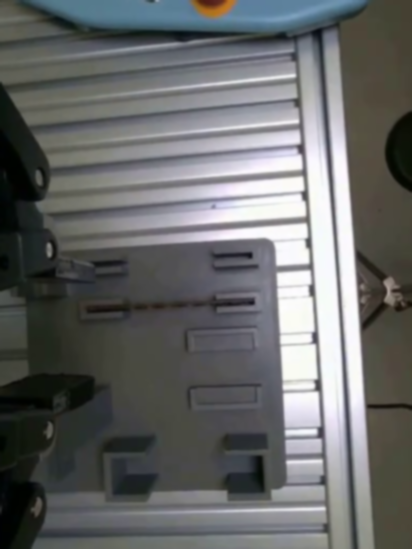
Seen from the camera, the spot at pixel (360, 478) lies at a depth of 0.336 m.
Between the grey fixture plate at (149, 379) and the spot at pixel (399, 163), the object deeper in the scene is the spot at pixel (399, 163).
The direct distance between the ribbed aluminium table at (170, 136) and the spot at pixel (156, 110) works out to 0.026 m.
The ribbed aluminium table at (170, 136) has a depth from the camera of 0.367 m.
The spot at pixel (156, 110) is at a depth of 0.367 m.
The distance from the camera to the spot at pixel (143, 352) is 0.350 m.
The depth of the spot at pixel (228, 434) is 0.339 m.
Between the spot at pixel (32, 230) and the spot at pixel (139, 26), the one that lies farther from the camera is the spot at pixel (139, 26).
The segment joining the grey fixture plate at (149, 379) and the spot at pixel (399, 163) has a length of 1.015 m.
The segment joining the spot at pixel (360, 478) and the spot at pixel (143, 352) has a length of 0.208 m.
